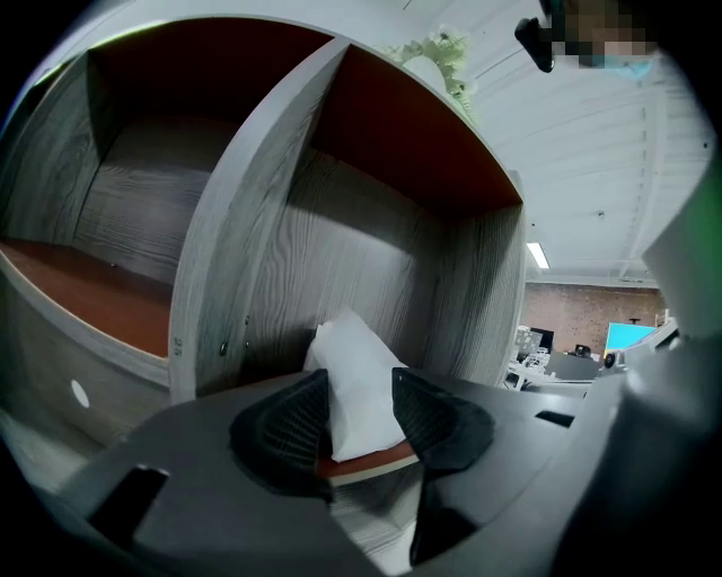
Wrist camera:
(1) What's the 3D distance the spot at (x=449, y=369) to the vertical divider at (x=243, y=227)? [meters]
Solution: 0.261 m.
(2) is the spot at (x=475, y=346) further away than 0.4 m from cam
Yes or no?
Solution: No.
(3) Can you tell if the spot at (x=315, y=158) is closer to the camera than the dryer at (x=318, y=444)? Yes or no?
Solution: Not visible.
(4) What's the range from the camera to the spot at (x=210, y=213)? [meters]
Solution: 0.040 m.
